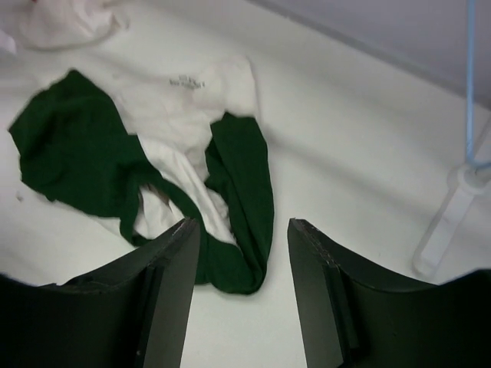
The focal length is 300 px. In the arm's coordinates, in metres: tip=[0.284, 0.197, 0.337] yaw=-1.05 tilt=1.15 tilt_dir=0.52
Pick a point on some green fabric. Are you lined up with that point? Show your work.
Green fabric: at (80, 159)
Going straight down, the gripper lands at: (243, 256)
Gap right in the picture ≈ -0.254 m
Gap up in the picture ≈ 0.147 m
Picture right, in the arm's axes = (cos(yaw), sin(yaw)) = (cos(-1.05), sin(-1.05)) = (0.498, -0.867)
Picture up, in the arm's axes = (-sin(yaw), cos(yaw)) = (0.867, 0.498)
Move = gap right * picture right + gap up * picture up = -0.254 * (0.498, -0.867) + 0.147 * (0.867, 0.498) = (0.001, 0.293) m
New position = tip + move = (0.284, 0.197) + (0.001, 0.293) = (0.285, 0.490) m
Length of the move = sqrt(0.001^2 + 0.293^2) = 0.293 m
Lined up (within 0.02 m)? 0.293 >= 0.02, so no
